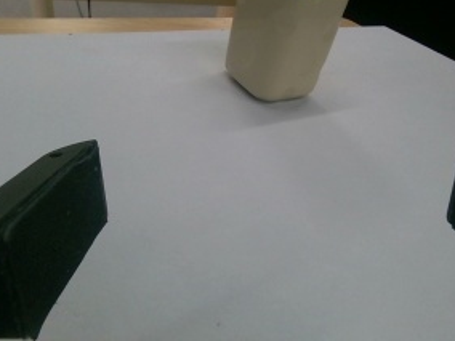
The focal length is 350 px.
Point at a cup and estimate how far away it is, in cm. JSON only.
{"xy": [285, 32], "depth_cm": 29.9}
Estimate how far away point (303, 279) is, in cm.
19.9
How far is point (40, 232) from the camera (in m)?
0.066
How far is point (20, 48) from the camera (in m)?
0.333
